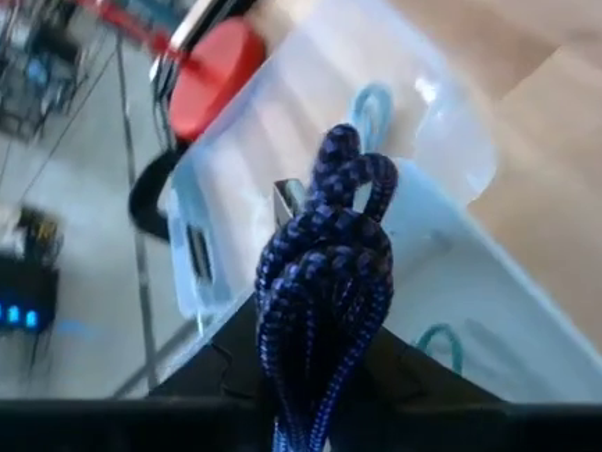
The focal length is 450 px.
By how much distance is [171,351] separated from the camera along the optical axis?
6.649 ft

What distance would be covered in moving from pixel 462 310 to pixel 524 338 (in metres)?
0.03

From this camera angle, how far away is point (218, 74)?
493 millimetres

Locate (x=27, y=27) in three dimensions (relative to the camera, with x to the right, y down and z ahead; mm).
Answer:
(-2952, -2147, 4609)

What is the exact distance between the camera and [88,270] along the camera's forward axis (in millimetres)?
3156

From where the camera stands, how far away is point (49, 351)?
10.313 ft

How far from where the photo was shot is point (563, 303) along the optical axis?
0.687 feet

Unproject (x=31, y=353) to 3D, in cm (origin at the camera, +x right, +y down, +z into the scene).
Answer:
(-210.5, 99.8, 331.1)

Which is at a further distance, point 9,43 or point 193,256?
point 9,43

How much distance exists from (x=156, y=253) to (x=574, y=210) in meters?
2.49

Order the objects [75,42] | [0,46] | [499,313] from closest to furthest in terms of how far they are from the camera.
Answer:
[499,313] < [0,46] < [75,42]

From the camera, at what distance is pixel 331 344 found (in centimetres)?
7.1

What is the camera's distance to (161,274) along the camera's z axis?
236.8 centimetres

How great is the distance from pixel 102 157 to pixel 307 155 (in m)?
3.84

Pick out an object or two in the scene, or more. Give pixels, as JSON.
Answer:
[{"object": "coiled dark-blue braided USB cable", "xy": [326, 291]}, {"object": "blue cable", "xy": [305, 397]}]

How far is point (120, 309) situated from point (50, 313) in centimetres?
111.3

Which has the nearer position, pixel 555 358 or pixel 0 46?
pixel 555 358

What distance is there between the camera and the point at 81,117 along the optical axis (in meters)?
4.68
